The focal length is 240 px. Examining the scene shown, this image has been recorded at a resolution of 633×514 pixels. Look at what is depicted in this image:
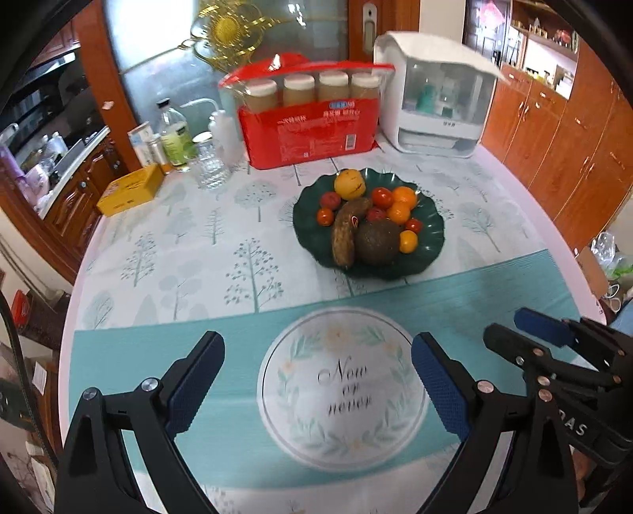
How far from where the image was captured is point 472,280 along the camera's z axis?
32.3 cm

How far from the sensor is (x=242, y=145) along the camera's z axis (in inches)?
20.86

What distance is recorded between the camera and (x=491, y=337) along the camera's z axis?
0.423ft

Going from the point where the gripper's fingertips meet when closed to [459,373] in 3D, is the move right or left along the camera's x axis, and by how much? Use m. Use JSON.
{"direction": "right", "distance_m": 0.056}

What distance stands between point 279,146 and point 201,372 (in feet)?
1.50

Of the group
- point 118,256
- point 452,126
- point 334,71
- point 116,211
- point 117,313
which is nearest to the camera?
point 117,313

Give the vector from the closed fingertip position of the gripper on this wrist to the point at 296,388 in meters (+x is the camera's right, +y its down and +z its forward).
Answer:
(-0.022, 0.106, 0.128)

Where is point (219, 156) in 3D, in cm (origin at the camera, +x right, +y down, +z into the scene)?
(-20.4, -23.9, 45.5)

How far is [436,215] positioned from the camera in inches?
14.39

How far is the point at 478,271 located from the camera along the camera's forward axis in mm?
330

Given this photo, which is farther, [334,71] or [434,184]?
[434,184]

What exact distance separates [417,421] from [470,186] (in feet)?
1.59

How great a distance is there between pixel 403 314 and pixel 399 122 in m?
0.41

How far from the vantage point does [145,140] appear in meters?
0.47

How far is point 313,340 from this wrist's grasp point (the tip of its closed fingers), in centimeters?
16.9

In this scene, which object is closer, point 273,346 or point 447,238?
point 273,346

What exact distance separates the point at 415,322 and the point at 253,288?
0.23 m

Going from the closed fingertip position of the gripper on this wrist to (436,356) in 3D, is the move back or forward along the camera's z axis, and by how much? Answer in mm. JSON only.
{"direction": "back", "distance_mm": 43}

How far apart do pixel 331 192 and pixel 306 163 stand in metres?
0.16

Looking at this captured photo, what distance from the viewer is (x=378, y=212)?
35.7 centimetres

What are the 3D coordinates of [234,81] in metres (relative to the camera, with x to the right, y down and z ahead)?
(-0.140, -0.323, 0.312)

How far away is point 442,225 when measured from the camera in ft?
1.15

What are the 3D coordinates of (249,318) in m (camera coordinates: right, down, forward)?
(-0.086, 0.067, 0.309)

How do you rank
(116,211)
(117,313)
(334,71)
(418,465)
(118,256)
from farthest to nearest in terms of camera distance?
(116,211) > (118,256) > (334,71) > (117,313) > (418,465)

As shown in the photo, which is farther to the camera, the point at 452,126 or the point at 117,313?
the point at 452,126

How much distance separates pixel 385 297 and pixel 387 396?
0.13m

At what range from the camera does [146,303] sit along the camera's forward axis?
0.32 meters
